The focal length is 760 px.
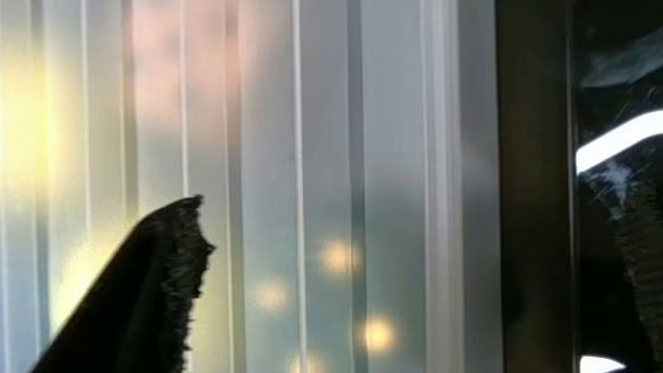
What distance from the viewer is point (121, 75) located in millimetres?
215

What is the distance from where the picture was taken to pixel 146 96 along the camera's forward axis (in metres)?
0.212

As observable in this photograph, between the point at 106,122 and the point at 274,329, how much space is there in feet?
0.252

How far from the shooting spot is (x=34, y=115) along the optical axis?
22.7 centimetres

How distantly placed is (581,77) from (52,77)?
153 mm

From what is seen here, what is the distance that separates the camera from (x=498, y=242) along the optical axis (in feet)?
0.717

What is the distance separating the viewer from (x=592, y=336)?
0.704 ft

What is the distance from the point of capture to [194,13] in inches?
8.04

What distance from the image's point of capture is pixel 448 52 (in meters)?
0.157

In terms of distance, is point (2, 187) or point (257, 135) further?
point (2, 187)

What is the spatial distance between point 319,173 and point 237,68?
0.036 m

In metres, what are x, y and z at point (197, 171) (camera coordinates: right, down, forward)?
(-0.037, -0.004, 0.207)

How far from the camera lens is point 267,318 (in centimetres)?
19.8

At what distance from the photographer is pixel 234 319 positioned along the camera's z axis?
0.663ft

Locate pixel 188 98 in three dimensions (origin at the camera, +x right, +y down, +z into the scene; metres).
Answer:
(-0.039, -0.023, 0.208)

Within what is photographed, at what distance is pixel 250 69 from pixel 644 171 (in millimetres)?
112

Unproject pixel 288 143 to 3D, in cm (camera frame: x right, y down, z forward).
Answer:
(-1.1, -1.1, 19.6)

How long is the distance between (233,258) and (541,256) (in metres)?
0.090

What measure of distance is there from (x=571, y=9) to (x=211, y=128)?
0.107 metres
